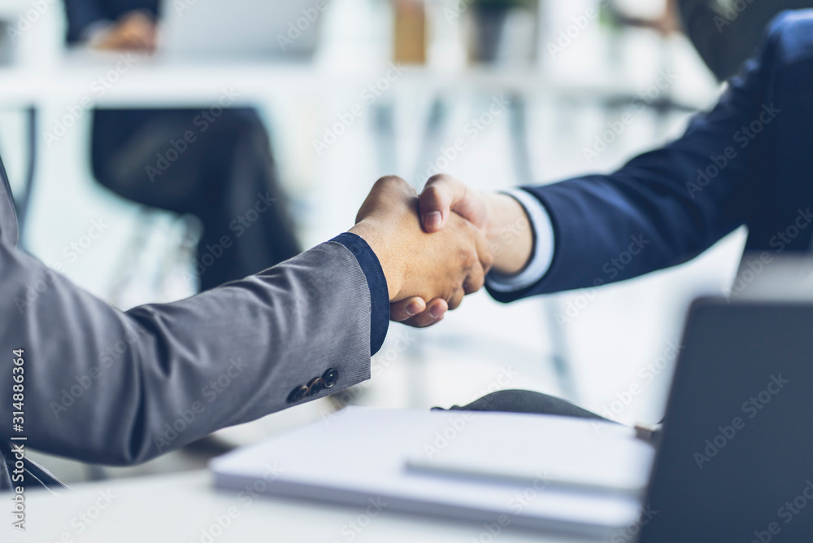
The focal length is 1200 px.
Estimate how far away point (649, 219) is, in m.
1.27
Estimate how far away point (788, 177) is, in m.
1.12
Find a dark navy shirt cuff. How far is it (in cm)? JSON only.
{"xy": [373, 284], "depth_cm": 86.6}
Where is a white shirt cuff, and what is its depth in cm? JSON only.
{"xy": [538, 247], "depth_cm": 122.0}
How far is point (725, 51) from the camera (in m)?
1.57
